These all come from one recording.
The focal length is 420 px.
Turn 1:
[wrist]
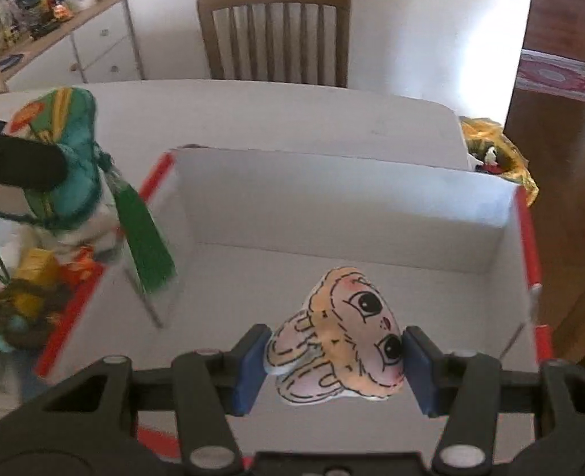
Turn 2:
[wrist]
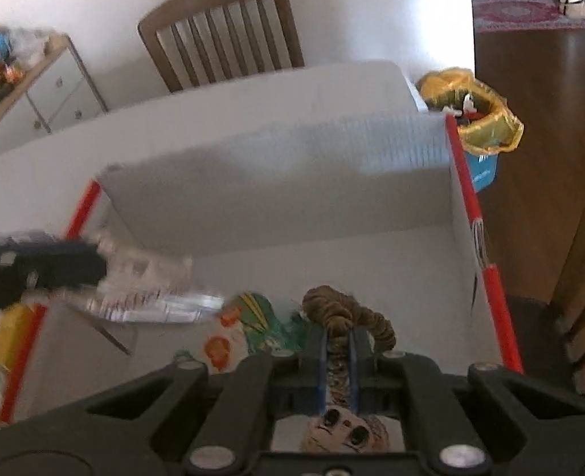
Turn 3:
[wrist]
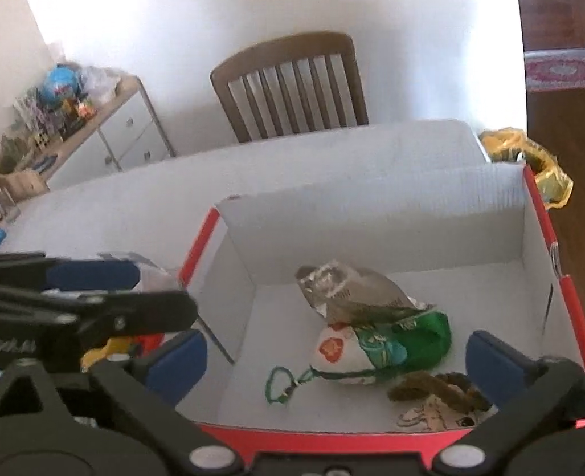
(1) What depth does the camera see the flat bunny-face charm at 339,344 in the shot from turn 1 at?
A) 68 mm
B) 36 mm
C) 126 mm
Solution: C
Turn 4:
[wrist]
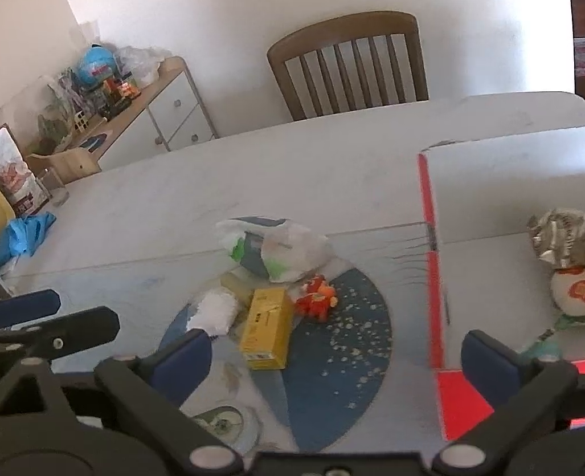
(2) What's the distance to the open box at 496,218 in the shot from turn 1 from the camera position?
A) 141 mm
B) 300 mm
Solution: B
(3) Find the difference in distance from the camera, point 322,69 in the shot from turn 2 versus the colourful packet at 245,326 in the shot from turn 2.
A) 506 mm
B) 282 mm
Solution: B
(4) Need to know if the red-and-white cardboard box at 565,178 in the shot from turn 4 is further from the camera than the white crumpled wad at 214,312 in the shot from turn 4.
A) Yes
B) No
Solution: B
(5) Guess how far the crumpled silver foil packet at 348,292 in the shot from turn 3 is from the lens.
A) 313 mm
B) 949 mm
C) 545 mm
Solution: A
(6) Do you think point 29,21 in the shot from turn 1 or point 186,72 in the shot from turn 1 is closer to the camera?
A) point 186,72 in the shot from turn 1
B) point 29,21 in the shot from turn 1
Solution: B
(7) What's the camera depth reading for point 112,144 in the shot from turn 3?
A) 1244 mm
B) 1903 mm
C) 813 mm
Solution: A
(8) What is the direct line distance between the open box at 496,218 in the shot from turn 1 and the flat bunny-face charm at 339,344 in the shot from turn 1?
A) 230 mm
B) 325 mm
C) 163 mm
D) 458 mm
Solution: A
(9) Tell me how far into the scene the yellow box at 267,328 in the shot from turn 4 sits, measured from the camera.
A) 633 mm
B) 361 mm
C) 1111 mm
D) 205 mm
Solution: B
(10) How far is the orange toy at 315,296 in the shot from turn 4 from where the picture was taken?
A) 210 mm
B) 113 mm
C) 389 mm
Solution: C
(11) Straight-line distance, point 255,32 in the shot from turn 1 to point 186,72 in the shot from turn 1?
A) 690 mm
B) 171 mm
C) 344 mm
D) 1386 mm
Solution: C
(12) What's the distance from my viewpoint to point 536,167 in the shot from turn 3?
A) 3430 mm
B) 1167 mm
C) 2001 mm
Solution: B
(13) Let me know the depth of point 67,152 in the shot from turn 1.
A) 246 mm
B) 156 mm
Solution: B
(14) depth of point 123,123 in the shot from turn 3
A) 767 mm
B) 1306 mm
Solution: B
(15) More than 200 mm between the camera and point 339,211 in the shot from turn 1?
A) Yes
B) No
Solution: A
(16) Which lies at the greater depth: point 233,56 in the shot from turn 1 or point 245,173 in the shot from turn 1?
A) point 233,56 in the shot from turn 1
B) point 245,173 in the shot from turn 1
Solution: A
